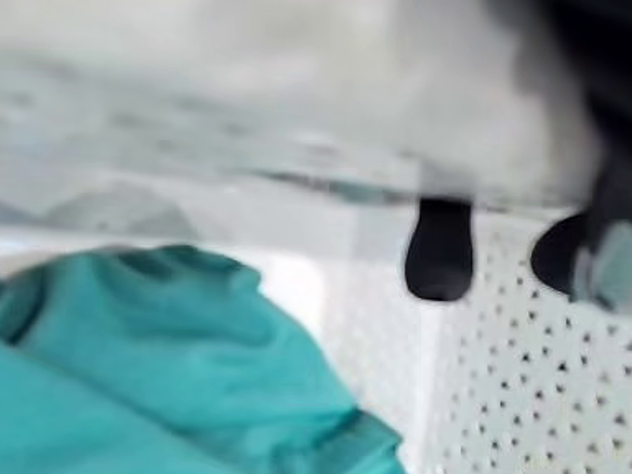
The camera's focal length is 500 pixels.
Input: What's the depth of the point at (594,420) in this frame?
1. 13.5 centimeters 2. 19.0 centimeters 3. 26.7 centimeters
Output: 2
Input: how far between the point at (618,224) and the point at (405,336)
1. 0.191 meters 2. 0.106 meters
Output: 1
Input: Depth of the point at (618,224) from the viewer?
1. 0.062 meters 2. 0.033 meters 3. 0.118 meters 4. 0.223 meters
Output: 1
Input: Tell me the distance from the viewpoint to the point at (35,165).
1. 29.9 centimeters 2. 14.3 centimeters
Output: 2
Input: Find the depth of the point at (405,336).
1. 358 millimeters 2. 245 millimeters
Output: 2
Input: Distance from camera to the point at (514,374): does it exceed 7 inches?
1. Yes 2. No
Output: 1
